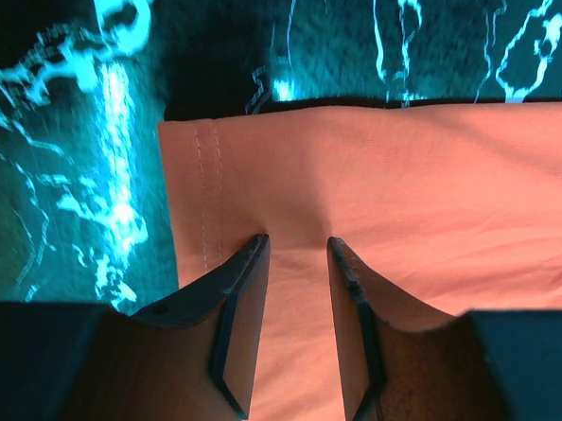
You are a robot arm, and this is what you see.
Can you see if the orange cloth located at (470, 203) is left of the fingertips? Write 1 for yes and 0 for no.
0
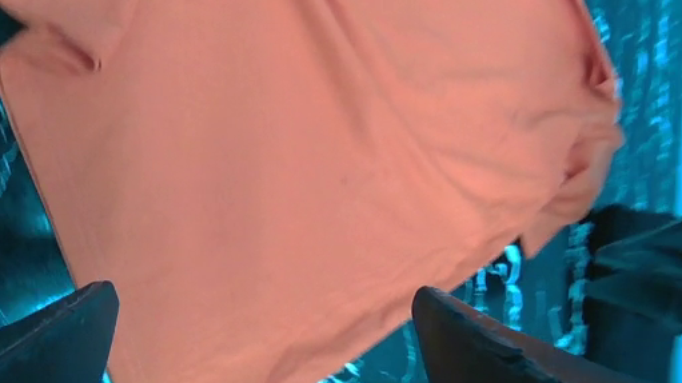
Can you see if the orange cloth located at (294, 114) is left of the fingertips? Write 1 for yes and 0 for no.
0
